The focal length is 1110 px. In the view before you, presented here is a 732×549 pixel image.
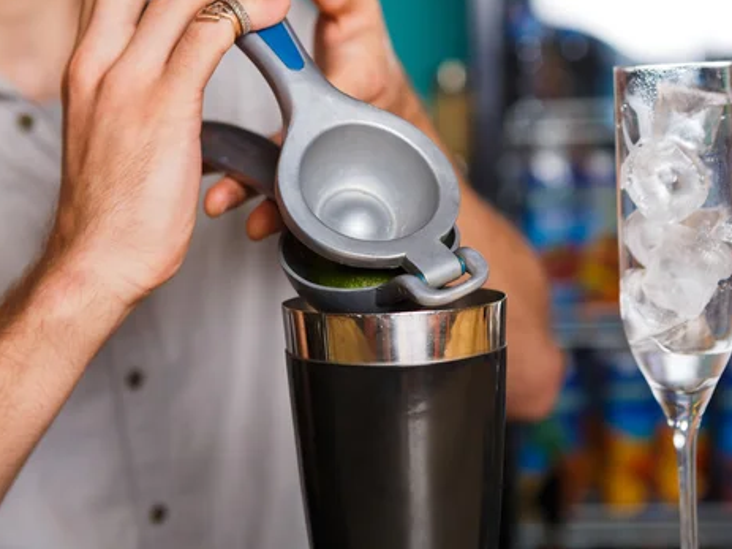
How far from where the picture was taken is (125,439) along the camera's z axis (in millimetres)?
1330

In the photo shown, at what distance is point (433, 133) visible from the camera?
1.22 m

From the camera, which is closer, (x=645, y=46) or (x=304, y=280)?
(x=304, y=280)

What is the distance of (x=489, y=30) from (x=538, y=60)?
152 millimetres

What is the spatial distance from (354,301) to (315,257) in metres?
0.05

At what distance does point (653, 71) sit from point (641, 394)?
7.11ft

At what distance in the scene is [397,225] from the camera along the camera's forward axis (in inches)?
28.9

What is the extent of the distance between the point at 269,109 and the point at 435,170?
826 millimetres

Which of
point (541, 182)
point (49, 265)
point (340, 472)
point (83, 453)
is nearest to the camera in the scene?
point (340, 472)

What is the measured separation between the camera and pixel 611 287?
2.71 meters

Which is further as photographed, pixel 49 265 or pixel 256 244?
pixel 256 244

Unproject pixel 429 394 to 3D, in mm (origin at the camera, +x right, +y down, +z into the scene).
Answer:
(35, 67, 621)

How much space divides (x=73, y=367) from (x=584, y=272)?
2002mm

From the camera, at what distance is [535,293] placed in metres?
1.41

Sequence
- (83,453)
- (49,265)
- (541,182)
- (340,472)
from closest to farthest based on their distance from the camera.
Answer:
(340,472) → (49,265) → (83,453) → (541,182)

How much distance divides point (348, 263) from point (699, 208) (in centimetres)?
24

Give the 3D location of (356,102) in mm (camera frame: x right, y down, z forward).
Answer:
(-6, -111, 716)

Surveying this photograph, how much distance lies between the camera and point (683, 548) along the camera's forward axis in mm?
701

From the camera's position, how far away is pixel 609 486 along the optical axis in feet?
9.01

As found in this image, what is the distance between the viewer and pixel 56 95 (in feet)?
4.62

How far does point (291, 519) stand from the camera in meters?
1.44

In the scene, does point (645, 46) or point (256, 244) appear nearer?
point (256, 244)

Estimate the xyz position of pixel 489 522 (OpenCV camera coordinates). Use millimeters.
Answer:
(74, 150, 674)
